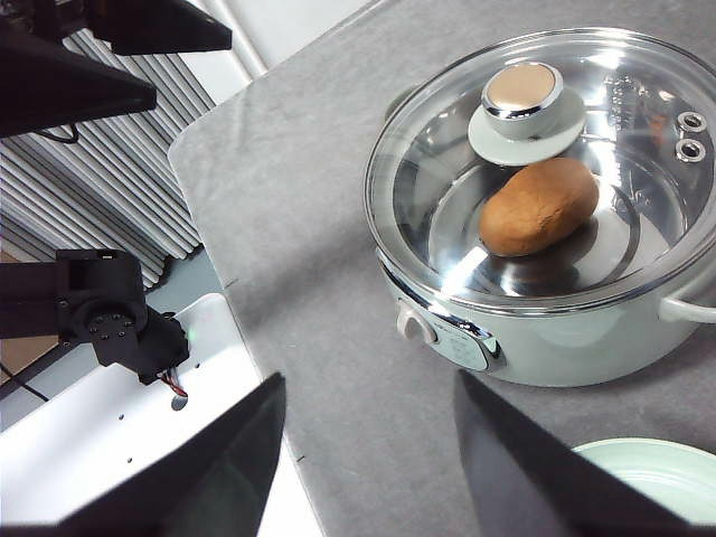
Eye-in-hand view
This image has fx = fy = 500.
Prompt: Hit the potato from its right side, as seen in the image: would it move toward the picture's middle?
a: no
b: yes
Response: b

Prompt: With sorted(objs, key=lambda o: -o.x), would the potato appear after or before a detection at the image's centre column?
a: before
b: after
Response: a

Prompt: If the plate at (672, 472) were nudged away from the picture's centre line, which way would it travel, left or right?
a: right
b: left
Response: a

